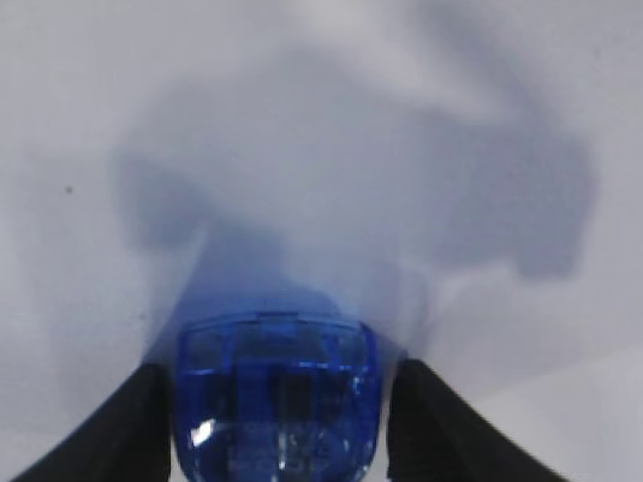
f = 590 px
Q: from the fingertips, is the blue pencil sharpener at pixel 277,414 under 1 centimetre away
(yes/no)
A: No
